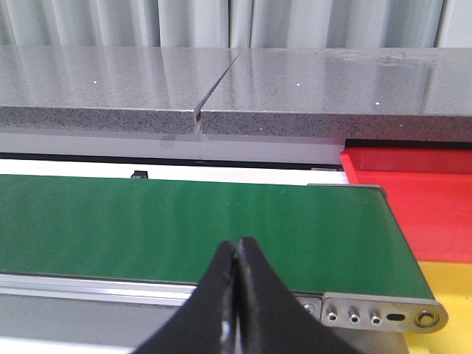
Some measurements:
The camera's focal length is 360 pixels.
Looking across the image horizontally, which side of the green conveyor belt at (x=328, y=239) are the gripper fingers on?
Left

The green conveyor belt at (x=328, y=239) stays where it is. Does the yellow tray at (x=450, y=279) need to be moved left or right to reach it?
Left

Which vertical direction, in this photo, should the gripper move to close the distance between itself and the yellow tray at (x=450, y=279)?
Down

